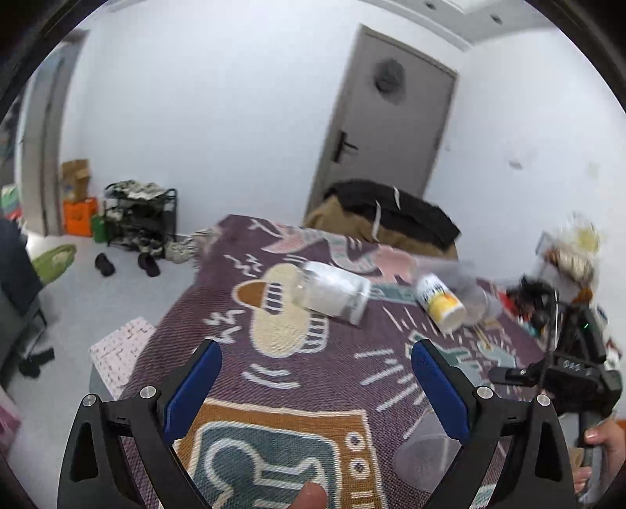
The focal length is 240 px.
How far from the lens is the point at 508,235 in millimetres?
936

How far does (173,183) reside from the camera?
153.9 centimetres

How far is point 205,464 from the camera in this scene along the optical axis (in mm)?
132

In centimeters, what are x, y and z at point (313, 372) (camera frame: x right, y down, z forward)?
(-0.2, 11.4, 25.8)

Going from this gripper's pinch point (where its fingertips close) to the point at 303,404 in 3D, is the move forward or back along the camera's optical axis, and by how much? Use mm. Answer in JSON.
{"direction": "forward", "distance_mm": 85}

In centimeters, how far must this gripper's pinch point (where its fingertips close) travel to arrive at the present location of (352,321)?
22.0

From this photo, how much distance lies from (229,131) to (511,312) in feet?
6.102

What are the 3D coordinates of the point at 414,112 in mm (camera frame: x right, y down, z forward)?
(753, -1218, 1431)

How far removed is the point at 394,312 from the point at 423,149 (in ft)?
5.675

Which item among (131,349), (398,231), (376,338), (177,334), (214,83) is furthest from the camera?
(214,83)

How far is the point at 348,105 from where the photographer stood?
4.578ft

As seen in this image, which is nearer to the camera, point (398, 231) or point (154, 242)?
point (398, 231)

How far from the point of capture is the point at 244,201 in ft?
5.591

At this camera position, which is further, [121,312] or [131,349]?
[121,312]

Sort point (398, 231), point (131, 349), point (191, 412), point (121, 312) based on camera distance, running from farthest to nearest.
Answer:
point (121, 312)
point (131, 349)
point (398, 231)
point (191, 412)

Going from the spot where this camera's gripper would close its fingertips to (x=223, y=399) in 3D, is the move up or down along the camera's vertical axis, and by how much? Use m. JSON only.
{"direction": "down", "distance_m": 0.086}

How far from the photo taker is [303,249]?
0.523 meters

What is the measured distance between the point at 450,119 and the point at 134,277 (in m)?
2.637

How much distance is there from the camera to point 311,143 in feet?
5.045

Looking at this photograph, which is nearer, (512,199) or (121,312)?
(512,199)

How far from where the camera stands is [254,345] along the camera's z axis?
26.7 centimetres

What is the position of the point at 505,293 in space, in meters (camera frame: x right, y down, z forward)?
(0.692, 0.077, 0.674)

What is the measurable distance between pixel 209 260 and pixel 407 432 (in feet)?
1.148

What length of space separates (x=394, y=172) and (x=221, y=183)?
1310mm

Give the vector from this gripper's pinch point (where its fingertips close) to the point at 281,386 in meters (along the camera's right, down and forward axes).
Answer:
(-0.035, 0.084, 0.098)

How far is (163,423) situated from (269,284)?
1.096ft

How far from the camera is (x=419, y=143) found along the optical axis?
156.7cm
